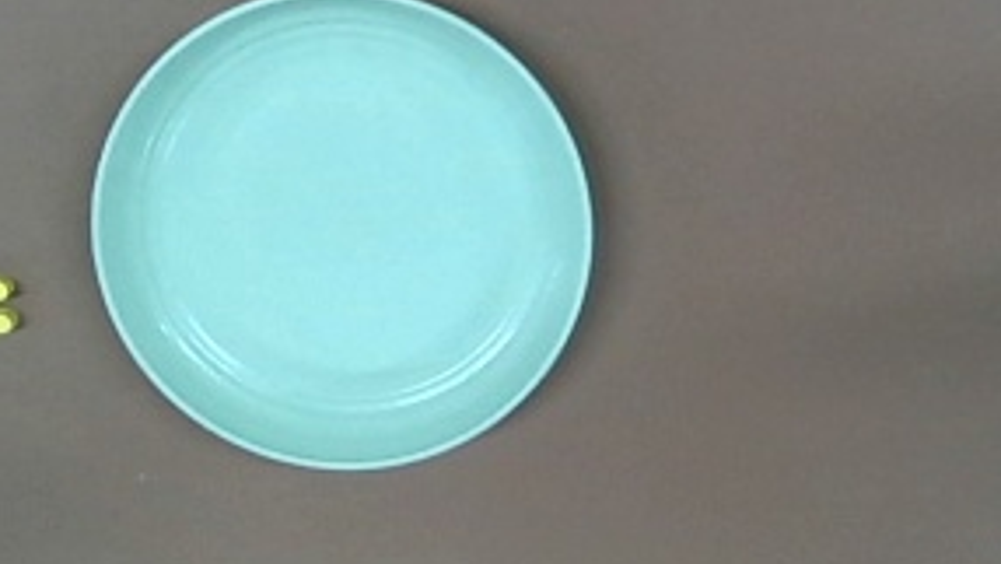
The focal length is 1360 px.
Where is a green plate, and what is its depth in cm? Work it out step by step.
Position in the image: (337, 229)
Edges: (89, 229), (593, 229)
Size in pixels = 593 - 89 = 504 px
Physical size ≈ 20.0 cm
Depth = focal length · physical size / size in pixels = 1360 · 20.0 / 504 = 54.0 cm
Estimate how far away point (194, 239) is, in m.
0.558
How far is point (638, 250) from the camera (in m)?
0.568
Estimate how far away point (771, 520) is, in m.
0.598
